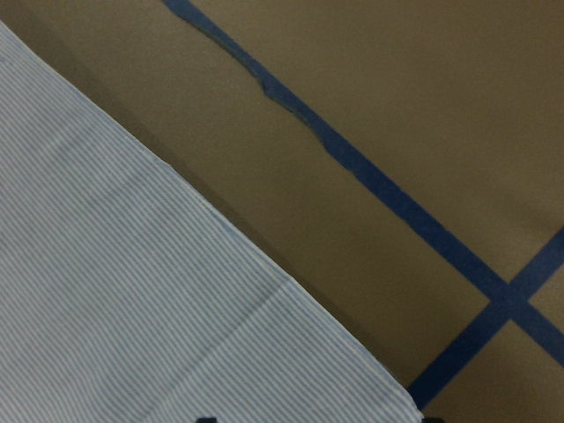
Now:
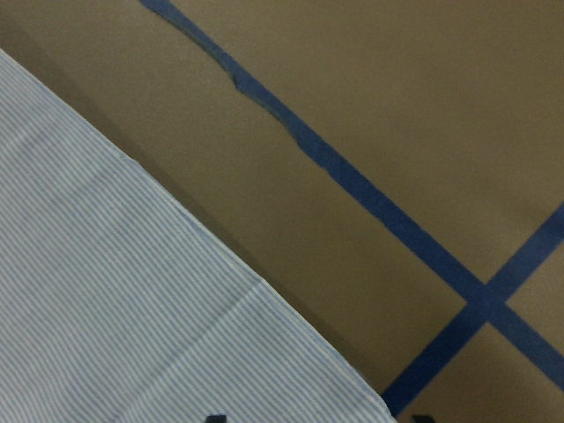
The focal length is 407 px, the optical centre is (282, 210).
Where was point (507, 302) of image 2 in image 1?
[529, 300]
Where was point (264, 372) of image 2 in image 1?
[294, 366]
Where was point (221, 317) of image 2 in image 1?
[251, 314]
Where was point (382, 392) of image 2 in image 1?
[407, 386]
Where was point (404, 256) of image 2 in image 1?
[429, 256]
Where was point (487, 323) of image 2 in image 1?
[510, 320]
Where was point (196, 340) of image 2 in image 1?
[228, 336]
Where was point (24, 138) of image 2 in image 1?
[60, 142]
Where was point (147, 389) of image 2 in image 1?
[181, 382]
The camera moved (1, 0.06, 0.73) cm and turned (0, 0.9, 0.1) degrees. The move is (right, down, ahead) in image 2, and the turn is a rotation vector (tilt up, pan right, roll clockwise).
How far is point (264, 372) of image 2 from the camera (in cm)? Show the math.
In image 1: (294, 366)
Lens distortion: small
Corrected for the turn = (294, 366) rotated by (0, -0.9, -0.1) degrees = (288, 366)
Disparity in x = 288 - 264 = 24 px
Pixels from centre = 288 - 282 = 6 px
Depth = (focal length * move right - pixels from centre * move ahead) / disparity = (407 * 1 - 6 * 0.73) / 24 = (407 - 4.38) / 24 = 402.62 / 24 = 16.8 cm
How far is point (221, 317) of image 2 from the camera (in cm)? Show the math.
In image 1: (251, 314)
Lens distortion: small
Corrected for the turn = (251, 314) rotated by (0, -0.9, -0.1) degrees = (245, 314)
Disparity in x = 245 - 221 = 24 px
Pixels from centre = 245 - 282 = -37 px
Depth = (focal length * move right - pixels from centre * move ahead) / disparity = (407 * 1 - (-37) * 0.73) / 24 = (407 - (-27.01)) / 24 = 434.01 / 24 = 18.1 cm
